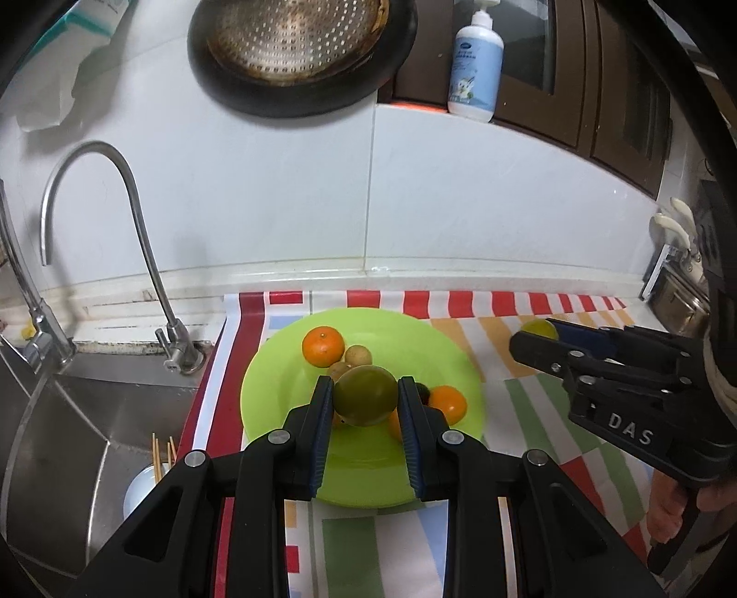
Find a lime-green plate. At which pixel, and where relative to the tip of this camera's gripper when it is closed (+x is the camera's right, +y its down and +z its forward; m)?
(285, 377), offset (-0.074, 0.026, 0.122)

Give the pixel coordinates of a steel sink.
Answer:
(69, 414)

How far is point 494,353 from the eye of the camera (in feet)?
1.006

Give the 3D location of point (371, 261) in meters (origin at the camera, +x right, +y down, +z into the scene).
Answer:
(0.007, -0.063, 0.348)

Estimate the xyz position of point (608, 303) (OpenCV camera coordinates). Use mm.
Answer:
(486, -17, 411)

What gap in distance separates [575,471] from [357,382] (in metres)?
0.244

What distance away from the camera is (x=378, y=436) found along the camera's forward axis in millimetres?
217

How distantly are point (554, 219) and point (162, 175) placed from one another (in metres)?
0.523

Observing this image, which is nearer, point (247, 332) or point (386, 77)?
point (386, 77)

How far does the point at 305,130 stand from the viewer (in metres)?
0.239

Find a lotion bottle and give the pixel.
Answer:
(474, 60)

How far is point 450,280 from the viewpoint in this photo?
362 millimetres

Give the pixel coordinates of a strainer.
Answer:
[300, 50]

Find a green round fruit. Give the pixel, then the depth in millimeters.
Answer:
(365, 400), 110 millimeters

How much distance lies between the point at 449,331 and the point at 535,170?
24.6cm

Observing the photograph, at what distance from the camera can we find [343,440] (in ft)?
0.694

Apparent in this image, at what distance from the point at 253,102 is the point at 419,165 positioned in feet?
0.613

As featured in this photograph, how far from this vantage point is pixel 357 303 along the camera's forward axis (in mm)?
346

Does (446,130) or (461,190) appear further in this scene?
(461,190)

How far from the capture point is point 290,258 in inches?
12.93

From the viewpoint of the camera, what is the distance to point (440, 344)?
289 millimetres

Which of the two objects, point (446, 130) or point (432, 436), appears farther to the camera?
point (446, 130)
